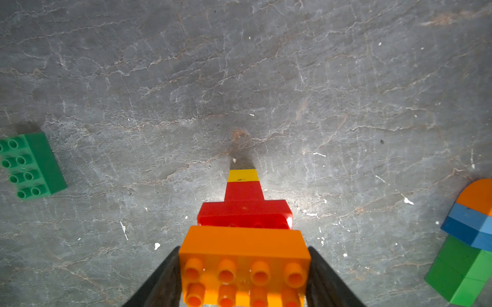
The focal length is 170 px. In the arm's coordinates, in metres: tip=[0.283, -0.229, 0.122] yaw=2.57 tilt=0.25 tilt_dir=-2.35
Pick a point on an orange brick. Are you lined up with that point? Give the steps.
Orange brick: at (244, 239)
Where the gripper would land: (244, 252)
Offset right in the image ≈ 0.000 m
Offset up in the image ≈ 0.012 m
Image right, in the arm's axes = (cos(yaw), sin(yaw)) = (cos(2.57), sin(2.57)) = (-0.841, 0.541)
Image up, in the arm's axes = (-sin(yaw), cos(yaw)) = (-0.541, -0.841)
Move = offset right × image right + offset up × image up = 0.000 × (-0.841, 0.541) + 0.012 × (-0.541, -0.841) = (-0.006, -0.010) m
Target = tip + move = (0.283, -0.229) + (-0.006, -0.010) = (0.277, -0.239) m
Length of the move = √((-0.006)² + (-0.010)²) = 0.012 m
Lined up (within 0.02 m)? 0.012 < 0.02, so yes
